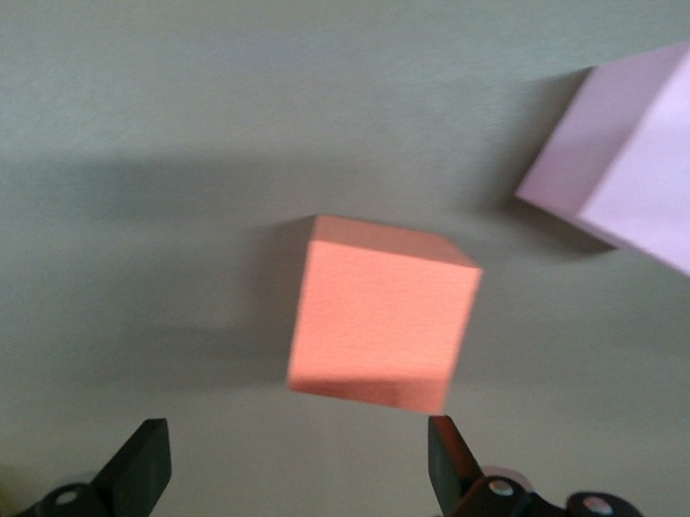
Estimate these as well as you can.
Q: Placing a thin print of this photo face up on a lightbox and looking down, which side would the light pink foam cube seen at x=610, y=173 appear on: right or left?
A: right
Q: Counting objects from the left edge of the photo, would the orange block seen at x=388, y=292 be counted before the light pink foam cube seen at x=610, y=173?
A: yes
